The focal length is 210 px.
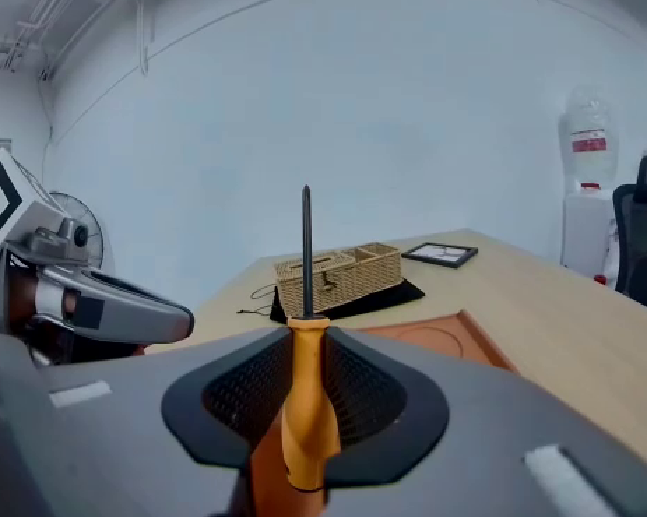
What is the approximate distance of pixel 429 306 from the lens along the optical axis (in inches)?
16.11

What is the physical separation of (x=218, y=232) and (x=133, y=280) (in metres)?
0.903

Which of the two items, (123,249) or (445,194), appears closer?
(445,194)

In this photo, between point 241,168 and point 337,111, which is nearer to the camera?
point 337,111

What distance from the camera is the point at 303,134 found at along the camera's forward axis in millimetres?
815

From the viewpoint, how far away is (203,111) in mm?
814

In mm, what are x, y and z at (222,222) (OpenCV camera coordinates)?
(-507, -171, 982)

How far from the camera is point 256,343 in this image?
9.3cm

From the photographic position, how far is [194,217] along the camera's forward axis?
3.258 ft

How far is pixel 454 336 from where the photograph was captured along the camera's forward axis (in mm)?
230

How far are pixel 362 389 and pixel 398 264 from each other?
1.509ft

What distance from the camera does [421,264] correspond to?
612 mm

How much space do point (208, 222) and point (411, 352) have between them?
44.36 inches

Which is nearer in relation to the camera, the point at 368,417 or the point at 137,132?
the point at 368,417

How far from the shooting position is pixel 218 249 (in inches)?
40.54

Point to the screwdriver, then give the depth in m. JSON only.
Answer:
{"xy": [305, 391], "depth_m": 0.111}

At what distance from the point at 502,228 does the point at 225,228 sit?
4.452 feet

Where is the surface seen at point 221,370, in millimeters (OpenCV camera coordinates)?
(-35, 40, 66)
